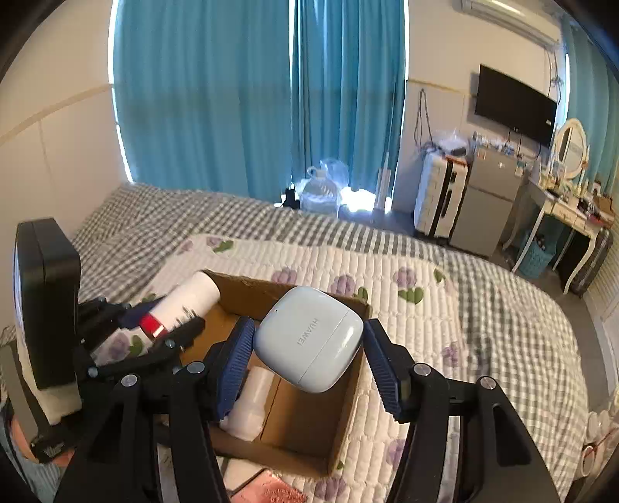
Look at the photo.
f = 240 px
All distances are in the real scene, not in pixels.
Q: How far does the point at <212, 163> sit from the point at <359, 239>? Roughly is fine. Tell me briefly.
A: Roughly 113 cm.
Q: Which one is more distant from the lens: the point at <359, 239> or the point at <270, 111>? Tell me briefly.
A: The point at <270, 111>, by depth.
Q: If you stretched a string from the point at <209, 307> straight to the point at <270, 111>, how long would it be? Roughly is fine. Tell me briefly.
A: Close to 178 cm.
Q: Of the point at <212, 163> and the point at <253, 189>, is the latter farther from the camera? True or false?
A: True
